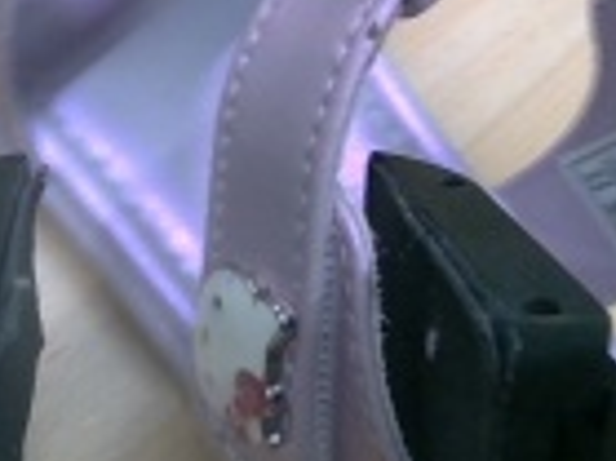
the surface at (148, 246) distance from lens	13.4 cm.
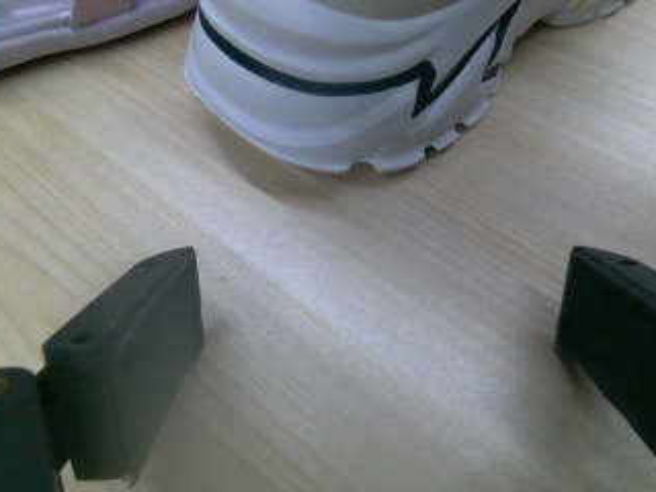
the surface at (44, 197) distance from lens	12.4 cm.
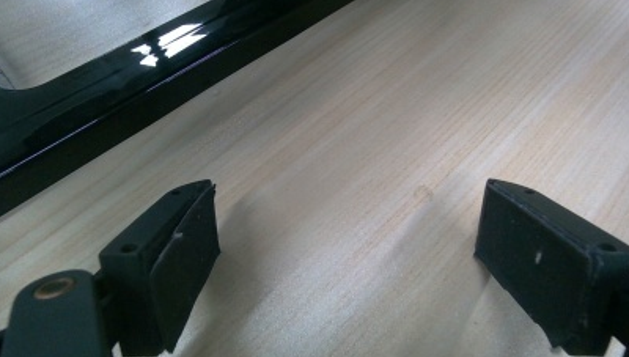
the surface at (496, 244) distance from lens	8.2 cm.
